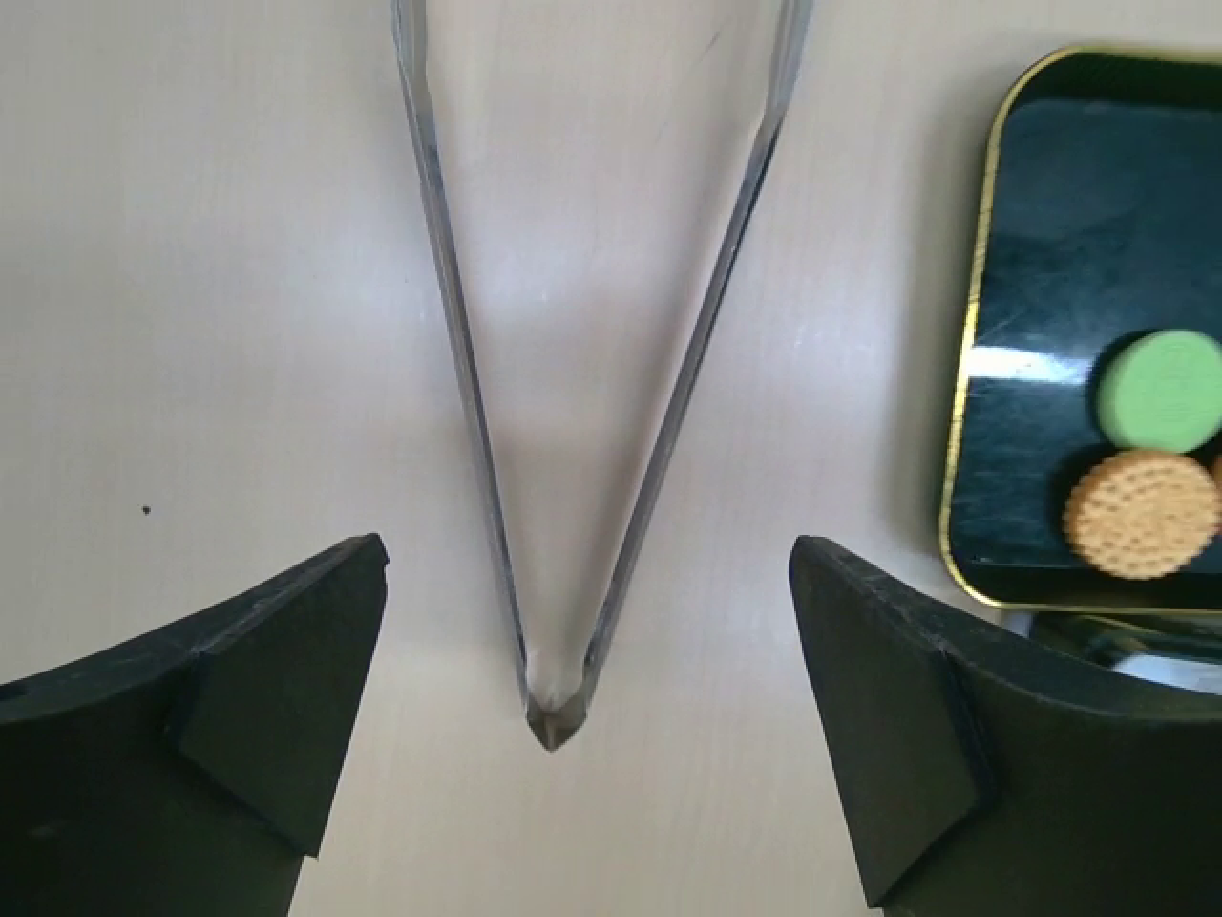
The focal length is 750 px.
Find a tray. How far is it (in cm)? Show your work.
Pixel: (1100, 211)
Endpoints: (1080, 48), (1080, 610)
Size in pixels = 610 - 48 = 562 px
Real size ~ 18.6 cm
Depth = focal length * real size / size in pixels = 750 * 18.6 / 562 = 24.8 cm
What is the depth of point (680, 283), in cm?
25.4
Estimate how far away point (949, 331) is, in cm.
26.3
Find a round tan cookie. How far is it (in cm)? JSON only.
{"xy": [1142, 514], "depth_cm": 25.8}
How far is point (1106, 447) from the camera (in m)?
0.270
